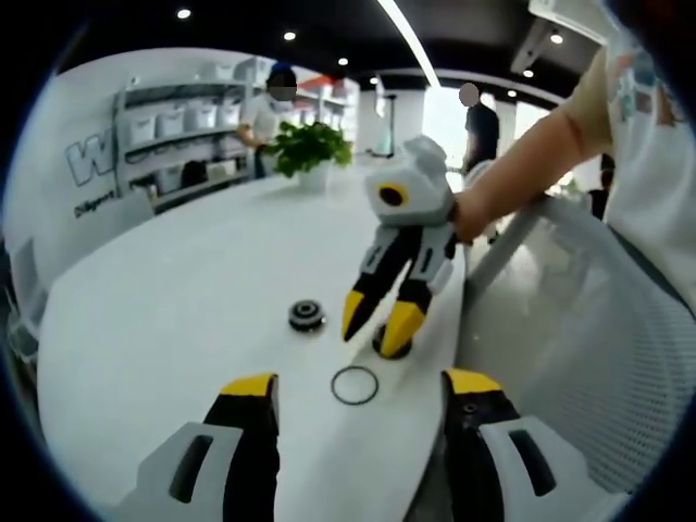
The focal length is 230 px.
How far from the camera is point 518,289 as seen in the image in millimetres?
250

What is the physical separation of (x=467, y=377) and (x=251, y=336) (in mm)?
235

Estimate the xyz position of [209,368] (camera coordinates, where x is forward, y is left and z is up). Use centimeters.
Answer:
(19.8, 15.9, -10.9)

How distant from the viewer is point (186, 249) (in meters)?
0.45

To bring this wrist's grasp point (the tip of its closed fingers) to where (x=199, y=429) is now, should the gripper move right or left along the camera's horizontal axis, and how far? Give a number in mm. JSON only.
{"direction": "left", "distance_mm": 55}

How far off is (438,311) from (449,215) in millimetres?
128

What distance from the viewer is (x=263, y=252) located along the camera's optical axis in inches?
16.87

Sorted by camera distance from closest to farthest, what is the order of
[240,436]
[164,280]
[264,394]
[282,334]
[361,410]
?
[240,436] < [264,394] < [361,410] < [282,334] < [164,280]

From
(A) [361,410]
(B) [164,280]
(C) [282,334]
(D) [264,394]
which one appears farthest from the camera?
(B) [164,280]

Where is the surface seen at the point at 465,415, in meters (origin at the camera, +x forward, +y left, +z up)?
(0.064, -0.040, -0.053)

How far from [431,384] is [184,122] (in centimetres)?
245.0

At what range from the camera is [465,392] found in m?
0.08

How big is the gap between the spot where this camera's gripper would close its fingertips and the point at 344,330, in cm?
9.6

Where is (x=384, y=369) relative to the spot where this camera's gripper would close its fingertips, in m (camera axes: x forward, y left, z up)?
(0.101, -0.025, -0.043)

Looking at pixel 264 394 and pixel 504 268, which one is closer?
pixel 264 394

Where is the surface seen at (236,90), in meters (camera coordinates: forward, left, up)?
(1.784, 1.347, 2.003)

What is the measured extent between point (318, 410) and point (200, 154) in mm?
2881

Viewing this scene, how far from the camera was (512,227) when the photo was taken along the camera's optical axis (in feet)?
0.94

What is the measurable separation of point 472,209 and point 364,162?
74.44 inches

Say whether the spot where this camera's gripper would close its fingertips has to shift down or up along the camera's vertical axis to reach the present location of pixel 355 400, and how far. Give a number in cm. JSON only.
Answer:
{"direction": "down", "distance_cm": 6.2}

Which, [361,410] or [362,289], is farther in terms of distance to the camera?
[362,289]

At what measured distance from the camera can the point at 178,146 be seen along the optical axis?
5.504 feet

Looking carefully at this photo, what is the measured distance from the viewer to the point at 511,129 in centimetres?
351.9

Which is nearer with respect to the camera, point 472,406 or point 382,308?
point 472,406

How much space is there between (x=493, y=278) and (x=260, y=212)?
2.094ft

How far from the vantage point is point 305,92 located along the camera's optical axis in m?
2.61

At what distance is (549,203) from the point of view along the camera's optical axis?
22.1cm
